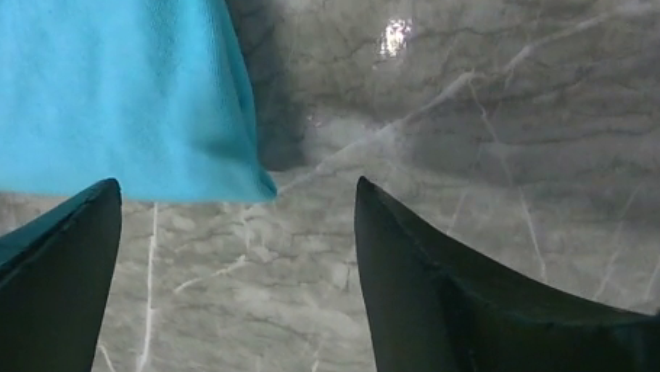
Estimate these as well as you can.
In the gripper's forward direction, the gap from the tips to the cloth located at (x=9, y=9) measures sixty-eight millimetres.
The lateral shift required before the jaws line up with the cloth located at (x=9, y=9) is seventy-seven millimetres left.
